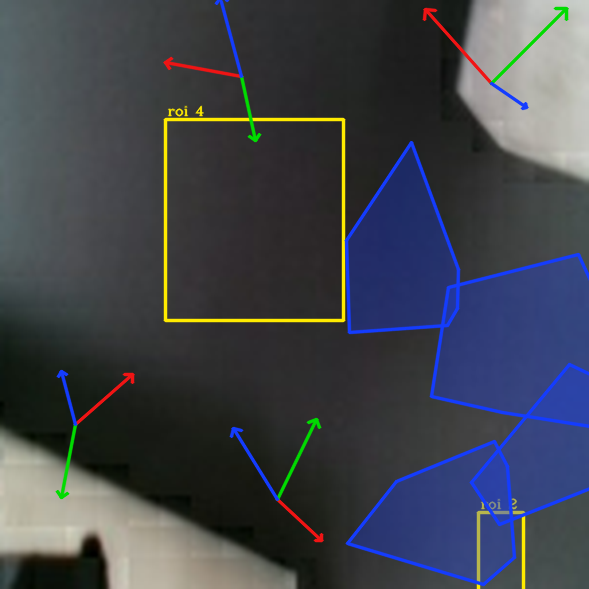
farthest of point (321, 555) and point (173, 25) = Point (321, 555)
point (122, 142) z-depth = 0.131 m
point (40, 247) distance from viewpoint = 0.136 m
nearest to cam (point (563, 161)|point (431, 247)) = Point (563, 161)
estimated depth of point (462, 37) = 0.126 m
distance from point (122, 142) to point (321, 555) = 0.071 m
